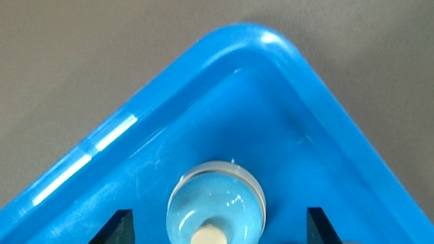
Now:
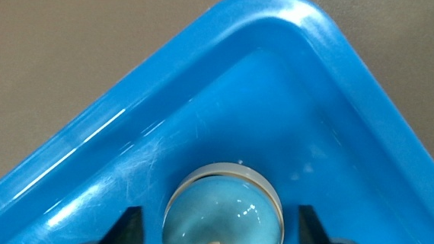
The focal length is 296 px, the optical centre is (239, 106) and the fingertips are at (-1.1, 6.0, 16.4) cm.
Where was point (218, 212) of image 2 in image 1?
[211, 201]
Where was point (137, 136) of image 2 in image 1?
[144, 142]
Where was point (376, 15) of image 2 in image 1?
[337, 37]
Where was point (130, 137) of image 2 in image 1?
[138, 143]
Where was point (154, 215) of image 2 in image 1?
[158, 205]
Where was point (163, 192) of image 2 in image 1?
[167, 186]
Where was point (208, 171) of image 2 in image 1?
[203, 169]
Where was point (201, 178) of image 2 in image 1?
[197, 174]
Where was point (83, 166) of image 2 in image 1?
[100, 168]
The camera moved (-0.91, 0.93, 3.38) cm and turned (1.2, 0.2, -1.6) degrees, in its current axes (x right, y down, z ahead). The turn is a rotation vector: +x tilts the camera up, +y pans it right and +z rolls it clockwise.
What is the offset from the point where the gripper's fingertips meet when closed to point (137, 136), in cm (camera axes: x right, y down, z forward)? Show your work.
Match in image 1: (144, 142)
Lens distortion: small, but the point shifts too little to triangulate reliably
Depth ~ 16.0 cm
Right of the camera = (x - centre x) * depth / focal length = (137 - 239) * 16.0 / 296 = -5.5 cm
Down from the camera = (y - centre y) * depth / focal length = (136 - 106) * 16.0 / 296 = 1.6 cm
From the fingertips = (right, down, depth) - fingertips = (-5.5, 1.6, 16.0) - (-1.1, 6.0, 16.4) = (-4.4, -4.4, -0.4) cm
If I closed now, would that point be between the fingertips? no
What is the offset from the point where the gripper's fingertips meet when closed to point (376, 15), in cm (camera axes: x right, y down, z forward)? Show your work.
Match in image 1: (337, 37)
Lens distortion: small
With the camera's turn undone = (337, 37) rotated by (-1.2, -0.2, 1.6) degrees = (337, 46)
Shift in x = 337 - 376 = -39 px
Pixels from centre = 337 - 239 = 98 px
Depth = (focal length * move right - pixels from centre * move ahead) / shift = (296 * (-0.91) - 98 * 3.38) / (-39) = (-269.36 - 331.24) / (-39) = -600.6 / (-39) = 15.4 cm
Right of the camera = (x - centre x) * depth / focal length = (376 - 239) * 15.4 / 296 = 7.1 cm
Down from the camera = (y - centre y) * depth / focal length = (15 - 106) * 15.4 / 296 = -4.7 cm
From the fingertips = (right, down, depth) - fingertips = (7.1, -4.7, 15.4) - (-1.1, 6.0, 16.4) = (8.2, -10.7, -1.0) cm
If I closed now, would that point be between the fingertips? no
